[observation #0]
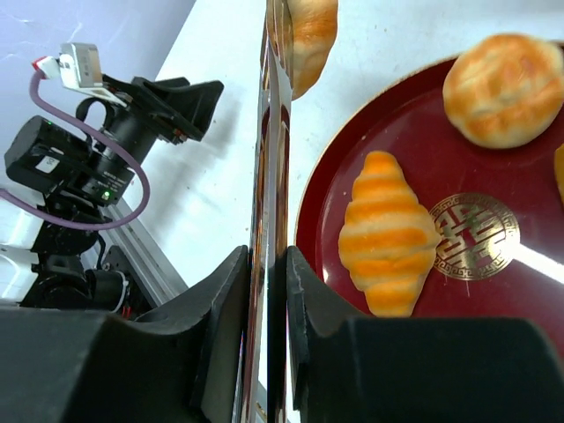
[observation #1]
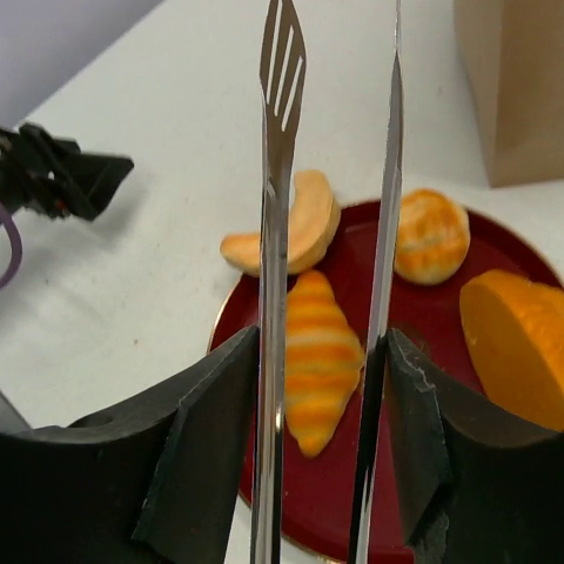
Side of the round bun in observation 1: right.
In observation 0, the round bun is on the right.
